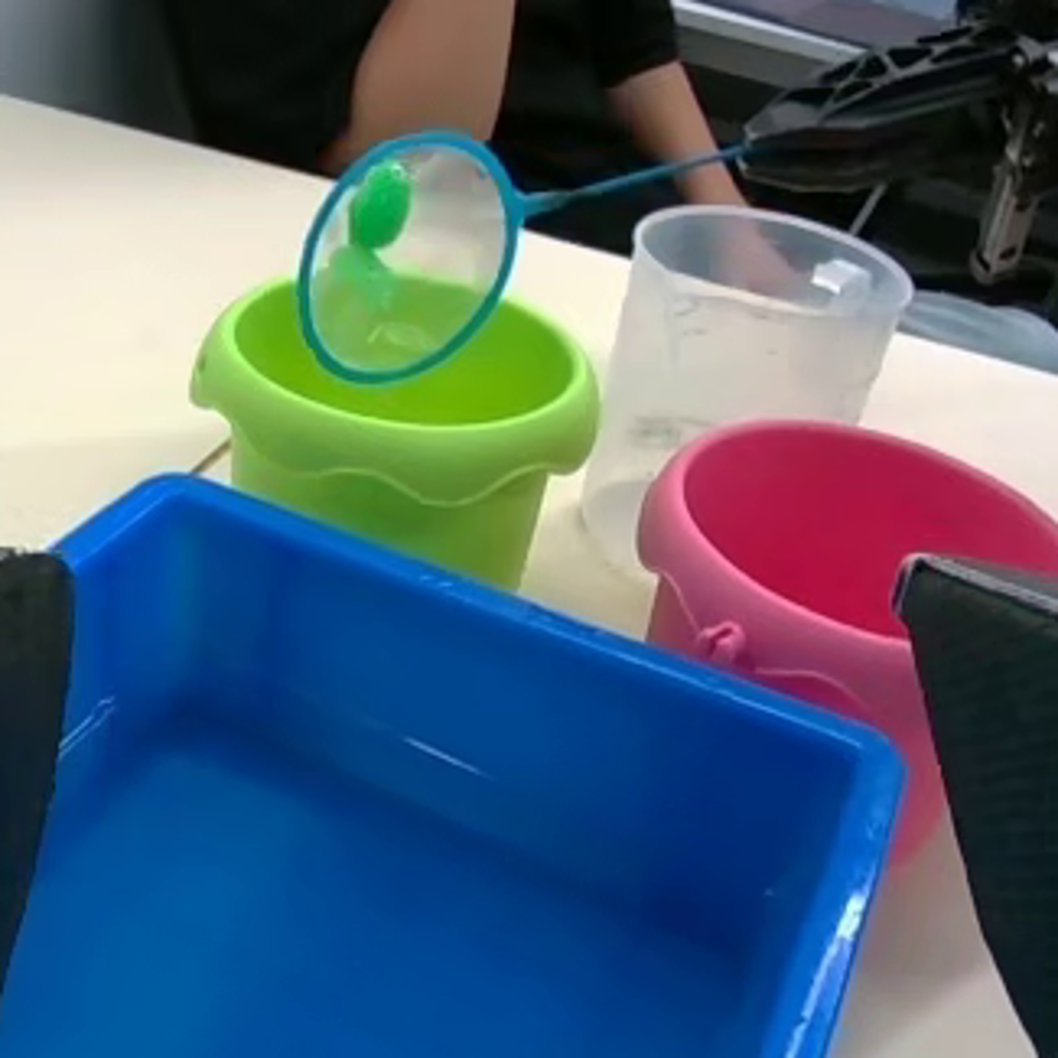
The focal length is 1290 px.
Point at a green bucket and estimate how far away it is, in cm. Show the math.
Position in the image: (437, 463)
Edge pixels: (212, 332), (571, 469)
Span in pixels = √((571 - 212)² + (469 - 332)²) = 384 px
Physical span ≈ 10.7 cm
Depth = focal length · physical span / span in pixels = 1290 · 10.7 / 384 = 35.9 cm
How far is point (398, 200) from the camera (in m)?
0.36
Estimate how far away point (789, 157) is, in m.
0.35
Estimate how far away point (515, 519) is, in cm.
36.3
